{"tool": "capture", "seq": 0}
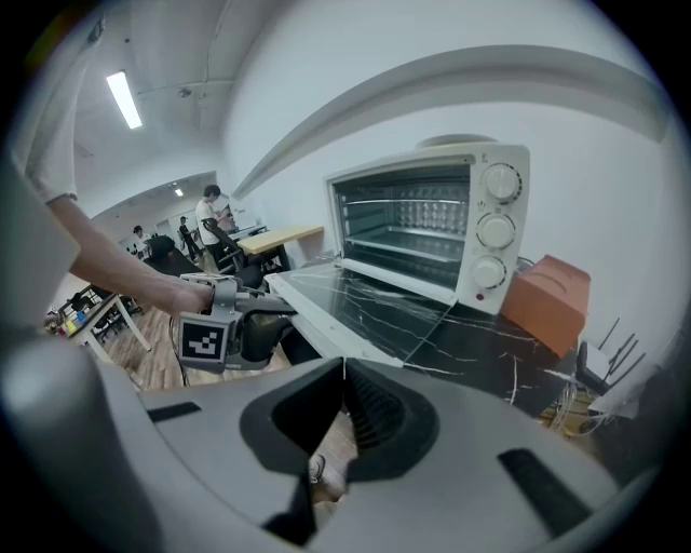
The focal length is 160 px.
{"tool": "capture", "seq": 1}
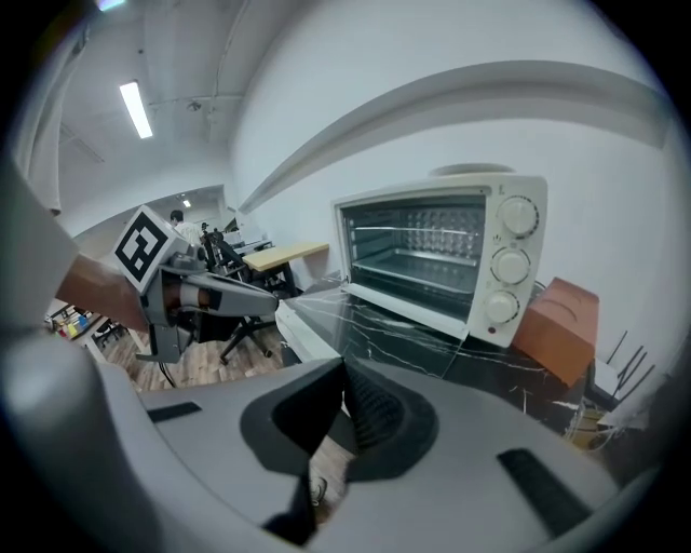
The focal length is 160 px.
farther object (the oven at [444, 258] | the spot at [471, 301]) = the oven at [444, 258]
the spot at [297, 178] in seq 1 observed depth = 137.3 cm
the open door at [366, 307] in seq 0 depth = 32.3 cm
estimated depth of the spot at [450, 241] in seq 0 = 40.8 cm
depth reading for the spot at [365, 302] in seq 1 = 42.9 cm
